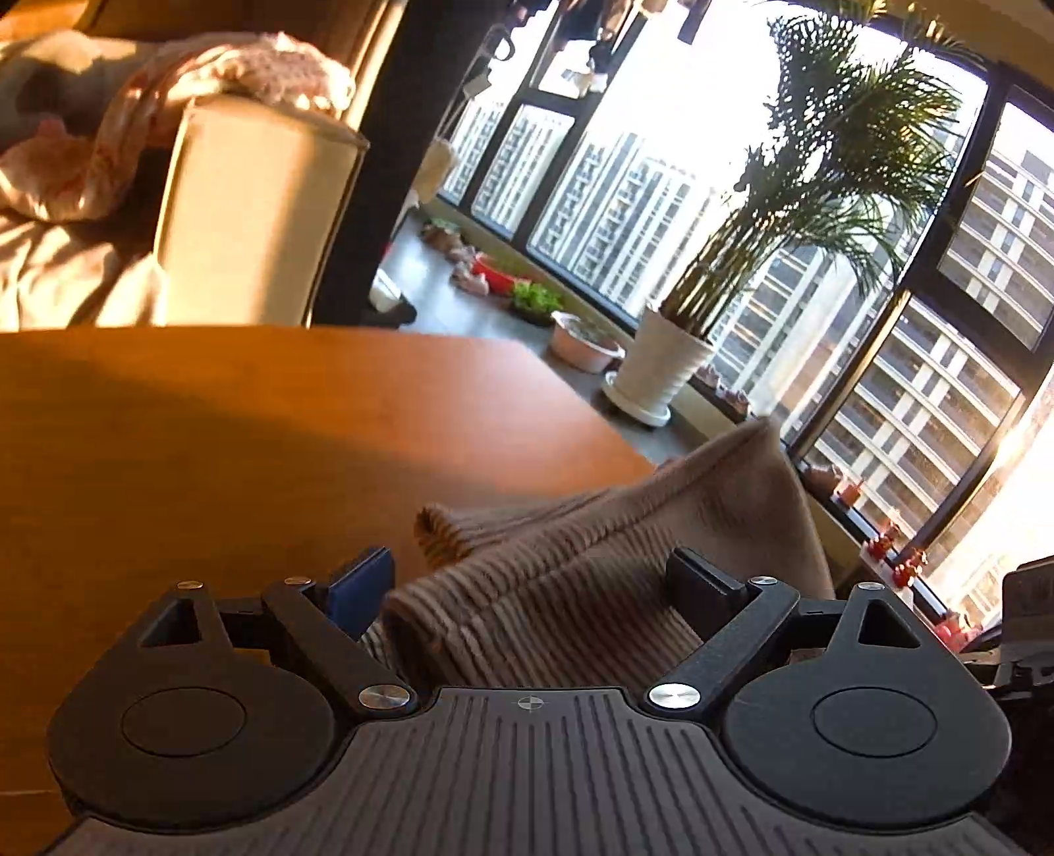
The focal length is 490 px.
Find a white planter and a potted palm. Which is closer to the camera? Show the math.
White planter: pixel (664, 357), depth ≈ 180.5 cm
Potted palm: pixel (854, 155), depth ≈ 132.3 cm
Compare the depths: 132.3 < 180.5
Closer to the camera: potted palm
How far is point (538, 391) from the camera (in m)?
0.434
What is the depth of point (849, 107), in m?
1.263
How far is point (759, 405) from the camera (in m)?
2.017
